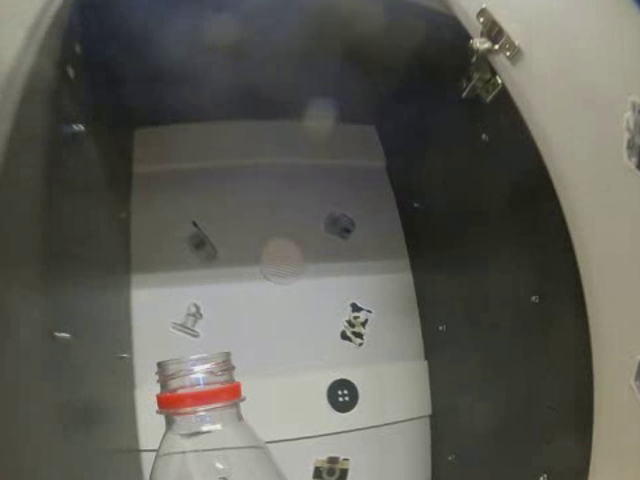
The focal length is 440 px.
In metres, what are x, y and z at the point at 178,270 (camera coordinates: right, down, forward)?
(-0.160, 0.036, 0.459)

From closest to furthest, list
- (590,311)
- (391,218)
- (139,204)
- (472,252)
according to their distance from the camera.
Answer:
1. (590,311)
2. (472,252)
3. (139,204)
4. (391,218)

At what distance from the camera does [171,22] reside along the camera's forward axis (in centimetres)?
33.7

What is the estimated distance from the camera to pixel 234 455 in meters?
0.111

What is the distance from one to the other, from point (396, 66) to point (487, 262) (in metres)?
0.268

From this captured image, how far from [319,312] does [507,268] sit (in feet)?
0.742

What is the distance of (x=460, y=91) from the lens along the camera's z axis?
39.3cm

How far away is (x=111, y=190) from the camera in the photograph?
390 millimetres

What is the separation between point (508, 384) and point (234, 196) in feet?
1.275

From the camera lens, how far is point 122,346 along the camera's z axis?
365mm

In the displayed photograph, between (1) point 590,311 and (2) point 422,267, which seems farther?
(2) point 422,267

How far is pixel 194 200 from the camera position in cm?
50.1

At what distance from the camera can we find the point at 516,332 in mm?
332

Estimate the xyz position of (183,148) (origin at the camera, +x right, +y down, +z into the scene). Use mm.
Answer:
(-171, -141, 525)

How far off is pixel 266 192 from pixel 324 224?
0.283 feet

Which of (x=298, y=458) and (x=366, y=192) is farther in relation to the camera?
(x=366, y=192)

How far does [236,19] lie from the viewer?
35.2cm

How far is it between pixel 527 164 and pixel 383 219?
26.5 centimetres

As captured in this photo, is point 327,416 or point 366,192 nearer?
point 327,416

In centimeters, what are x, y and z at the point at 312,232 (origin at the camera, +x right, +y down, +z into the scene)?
(-0.9, -1.0, 52.7)

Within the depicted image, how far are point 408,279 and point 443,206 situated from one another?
0.127m

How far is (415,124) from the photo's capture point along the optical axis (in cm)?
49.7

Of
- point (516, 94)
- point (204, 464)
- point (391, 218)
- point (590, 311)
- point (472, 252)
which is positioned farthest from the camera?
point (391, 218)
